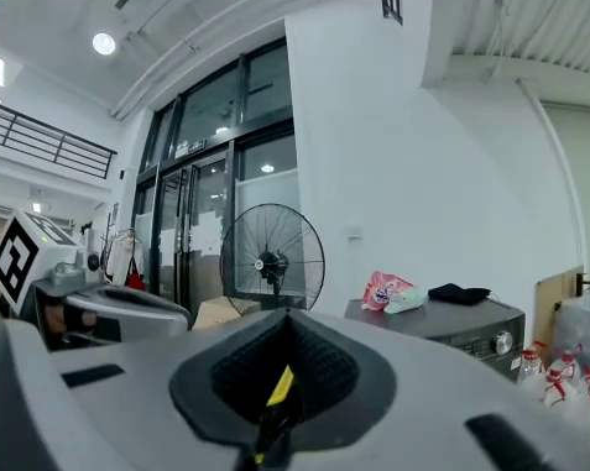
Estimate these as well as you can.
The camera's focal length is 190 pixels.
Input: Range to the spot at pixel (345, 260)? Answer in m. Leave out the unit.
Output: 1.3
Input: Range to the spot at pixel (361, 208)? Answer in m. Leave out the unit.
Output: 1.3
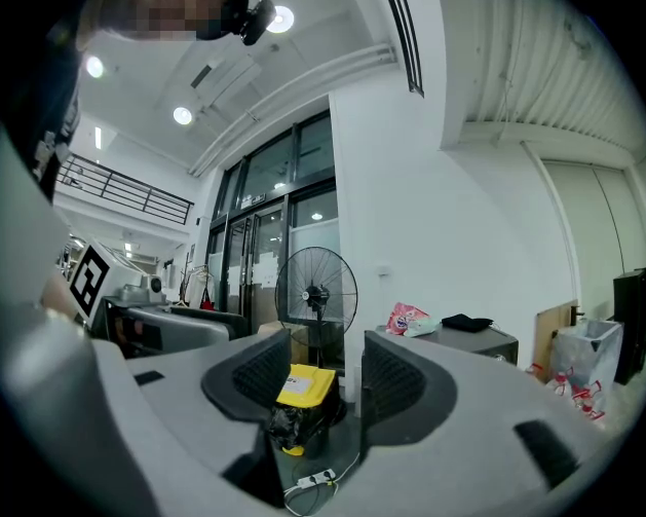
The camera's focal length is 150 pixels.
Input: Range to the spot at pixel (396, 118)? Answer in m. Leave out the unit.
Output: 1.5
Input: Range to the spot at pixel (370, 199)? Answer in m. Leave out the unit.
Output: 1.5
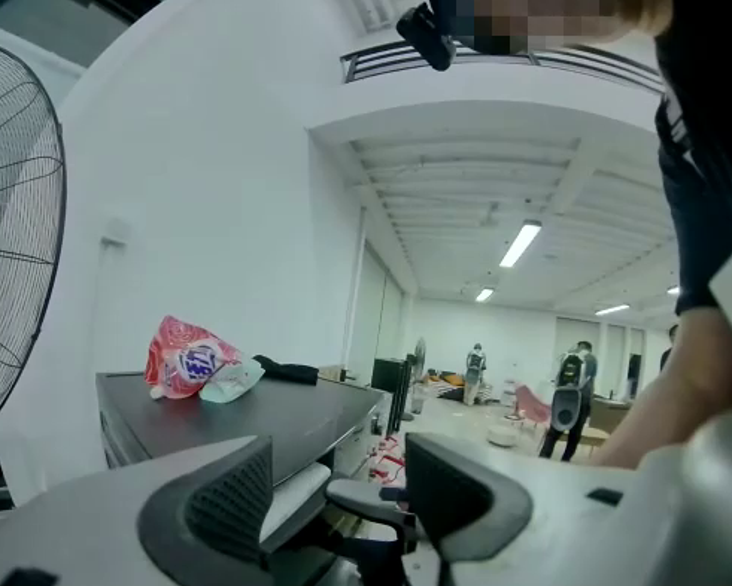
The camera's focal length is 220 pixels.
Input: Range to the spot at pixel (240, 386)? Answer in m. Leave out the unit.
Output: 0.4
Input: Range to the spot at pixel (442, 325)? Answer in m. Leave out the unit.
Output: 5.1
